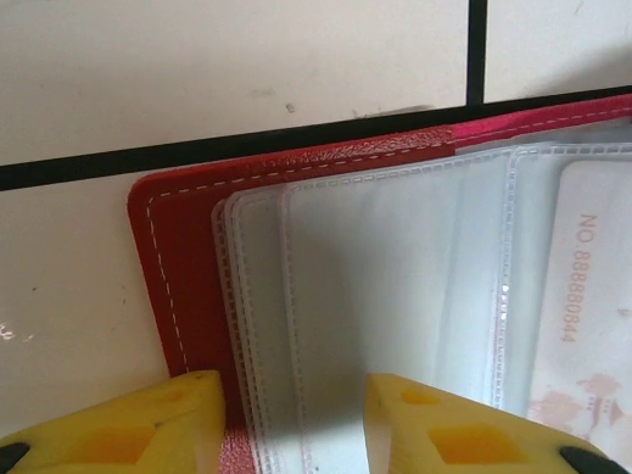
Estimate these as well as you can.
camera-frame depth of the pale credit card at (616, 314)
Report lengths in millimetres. 108 millimetres.
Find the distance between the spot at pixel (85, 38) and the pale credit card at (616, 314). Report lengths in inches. 4.6 inches.
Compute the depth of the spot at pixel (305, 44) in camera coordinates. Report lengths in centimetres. 7.9 centimetres.
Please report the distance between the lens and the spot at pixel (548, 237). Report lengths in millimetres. 102 millimetres.
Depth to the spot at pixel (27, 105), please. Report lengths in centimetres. 6.9 centimetres.
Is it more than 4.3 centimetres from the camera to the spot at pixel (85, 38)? Yes.
